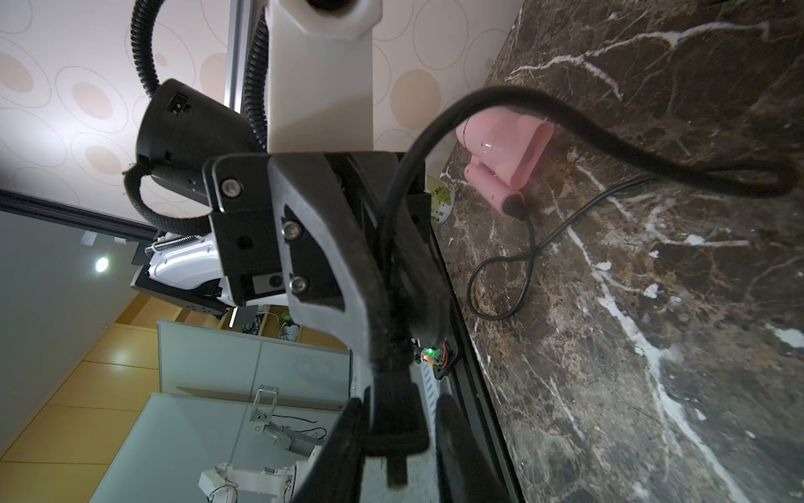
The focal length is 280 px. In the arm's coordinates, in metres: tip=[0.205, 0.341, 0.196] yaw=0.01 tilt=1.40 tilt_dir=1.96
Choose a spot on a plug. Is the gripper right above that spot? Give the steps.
Plug: at (393, 429)
Going straight down, the gripper lands at: (715, 449)
Offset right in the picture ~ 0.014 m, ignoring height (the point only appears left of the landing spot because of the viewpoint)
Offset up in the picture ~ -0.008 m, ignoring height (the point only appears above the landing spot because of the viewpoint)
Picture right, in the arm's axes = (cos(yaw), sin(yaw)) = (cos(0.01), sin(0.01)) = (1.000, 0.010)
Picture up, in the arm's axes = (-sin(yaw), cos(yaw)) = (-0.010, 1.000)
Move = offset right * picture right + offset up * picture up = 0.014 * (1.000, 0.010) + (-0.008) * (-0.010, 1.000) = (0.014, -0.008) m
Target = tip + move = (0.205, 0.341) + (0.014, -0.008) = (0.219, 0.333) m
Distance to move = sqrt(0.014**2 + (-0.008)**2) = 0.016 m
Lined up (within 0.02 m)? 0.016 < 0.02, so yes
